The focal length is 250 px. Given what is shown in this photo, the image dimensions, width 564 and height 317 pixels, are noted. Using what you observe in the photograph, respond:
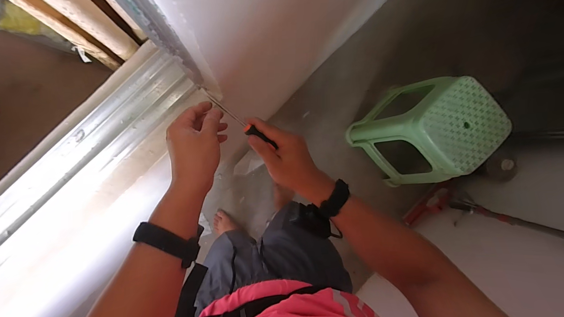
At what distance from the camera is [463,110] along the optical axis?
843 mm

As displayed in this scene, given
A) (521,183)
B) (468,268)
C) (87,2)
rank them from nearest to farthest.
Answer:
(87,2) < (521,183) < (468,268)

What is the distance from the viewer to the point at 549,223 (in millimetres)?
939

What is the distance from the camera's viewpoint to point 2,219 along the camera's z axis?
0.386 metres

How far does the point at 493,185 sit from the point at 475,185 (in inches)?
3.90

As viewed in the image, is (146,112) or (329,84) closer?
(146,112)

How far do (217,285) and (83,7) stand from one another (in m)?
0.469

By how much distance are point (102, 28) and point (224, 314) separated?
0.431 meters

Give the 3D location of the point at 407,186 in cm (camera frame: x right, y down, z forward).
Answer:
(62.7, 13.8, 125.8)

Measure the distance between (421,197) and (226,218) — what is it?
0.955 m

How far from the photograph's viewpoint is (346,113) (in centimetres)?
130.8

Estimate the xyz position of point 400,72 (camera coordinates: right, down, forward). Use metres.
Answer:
(0.693, -0.506, 1.478)

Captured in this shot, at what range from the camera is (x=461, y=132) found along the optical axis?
83.6 cm

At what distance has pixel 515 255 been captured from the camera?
3.001 feet

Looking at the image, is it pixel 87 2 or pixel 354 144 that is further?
pixel 354 144

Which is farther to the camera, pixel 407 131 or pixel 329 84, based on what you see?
pixel 329 84

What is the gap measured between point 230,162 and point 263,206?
0.279 metres

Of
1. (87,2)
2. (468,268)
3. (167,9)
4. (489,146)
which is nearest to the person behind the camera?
(87,2)

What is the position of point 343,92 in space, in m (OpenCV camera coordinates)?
(0.317, -0.338, 1.300)

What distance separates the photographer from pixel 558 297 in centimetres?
85.5

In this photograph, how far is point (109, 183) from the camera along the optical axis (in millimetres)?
411

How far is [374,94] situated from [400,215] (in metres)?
0.643

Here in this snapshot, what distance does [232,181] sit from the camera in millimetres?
1276
